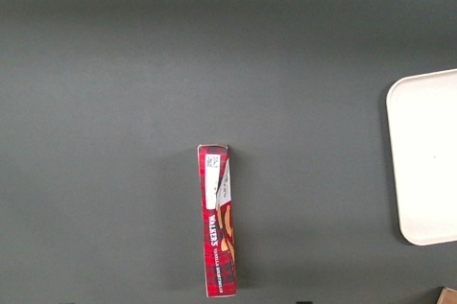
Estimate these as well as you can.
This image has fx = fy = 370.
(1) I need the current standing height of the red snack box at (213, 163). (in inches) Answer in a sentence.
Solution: It's 4.3 in tall.
